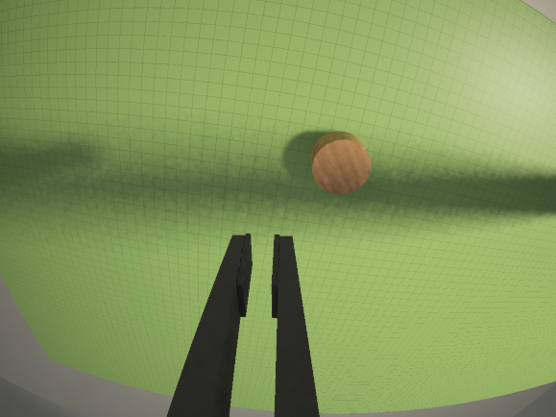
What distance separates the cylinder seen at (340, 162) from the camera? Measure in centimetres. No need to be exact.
23 cm.
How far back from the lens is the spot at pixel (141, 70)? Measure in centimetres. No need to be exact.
22 cm.
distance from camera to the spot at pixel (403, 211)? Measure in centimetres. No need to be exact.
28 cm.
